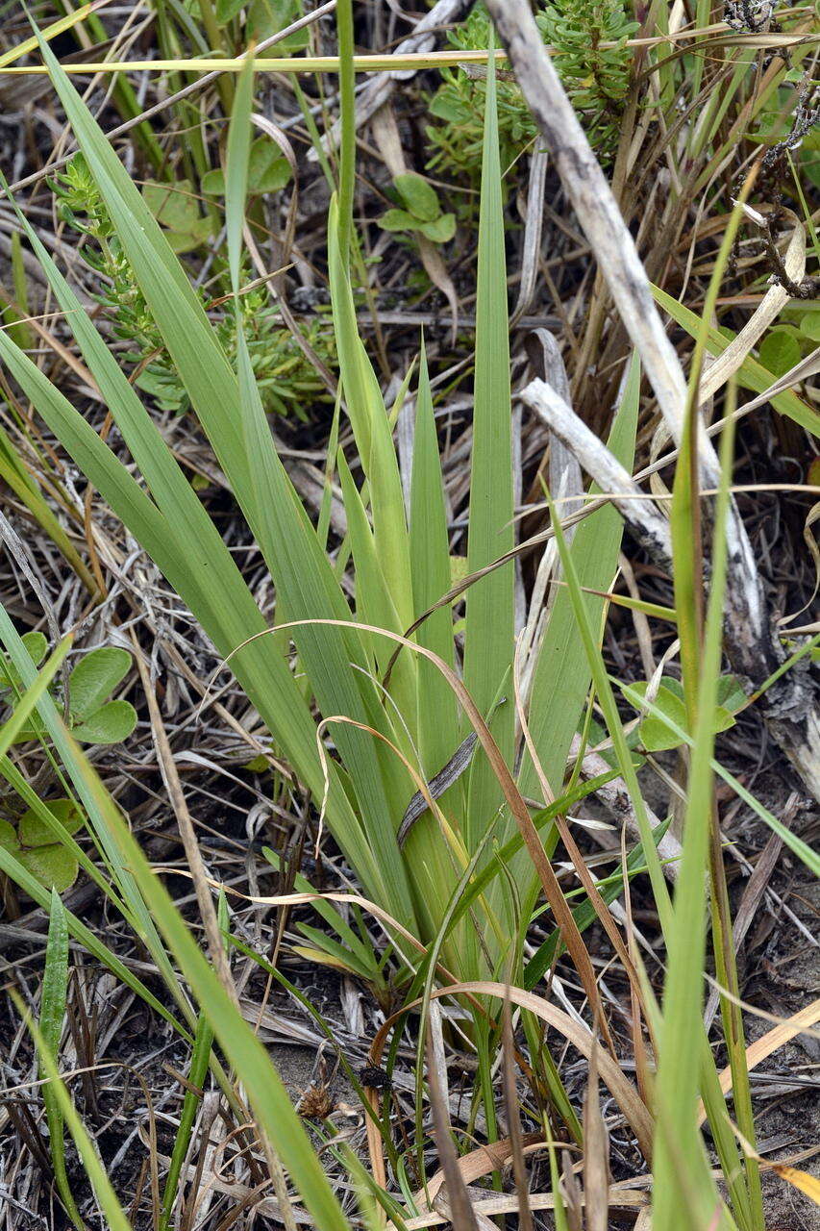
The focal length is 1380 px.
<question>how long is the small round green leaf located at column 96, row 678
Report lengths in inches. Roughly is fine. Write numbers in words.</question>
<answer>One inch</answer>
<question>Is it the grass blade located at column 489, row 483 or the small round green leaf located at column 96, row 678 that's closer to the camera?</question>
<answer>The grass blade</answer>
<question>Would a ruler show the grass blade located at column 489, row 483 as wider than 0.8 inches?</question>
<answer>No</answer>
